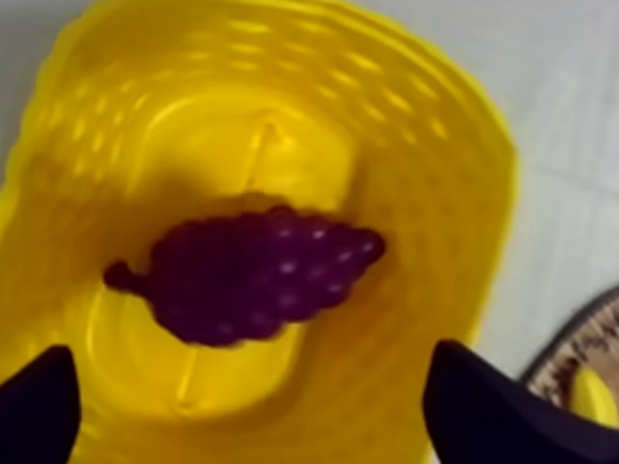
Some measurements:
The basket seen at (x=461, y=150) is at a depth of 23.8 centimetres.
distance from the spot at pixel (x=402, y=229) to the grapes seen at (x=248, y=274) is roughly 8.2 centimetres
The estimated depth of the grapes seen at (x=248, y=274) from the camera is 25.6 centimetres.
